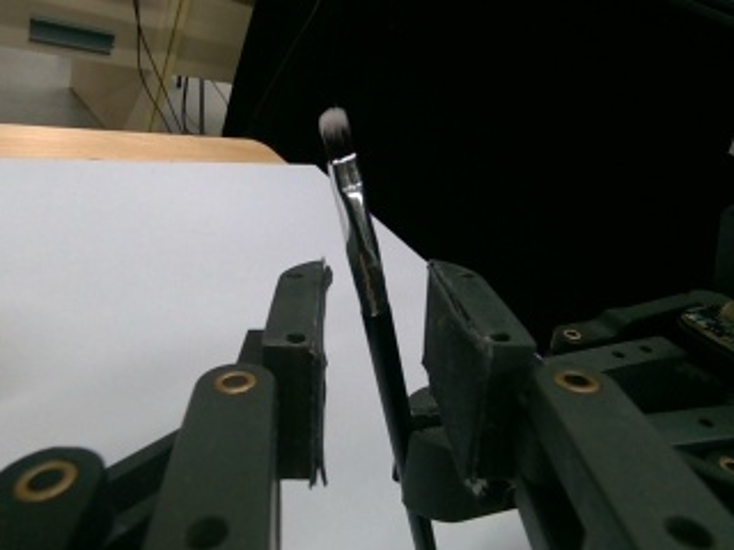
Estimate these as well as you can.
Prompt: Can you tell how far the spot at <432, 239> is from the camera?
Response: 1.353m.

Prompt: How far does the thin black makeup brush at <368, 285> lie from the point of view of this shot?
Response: 0.091m.

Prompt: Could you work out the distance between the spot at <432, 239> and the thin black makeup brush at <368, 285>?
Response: 1.277m.

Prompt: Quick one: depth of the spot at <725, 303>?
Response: 0.164m.

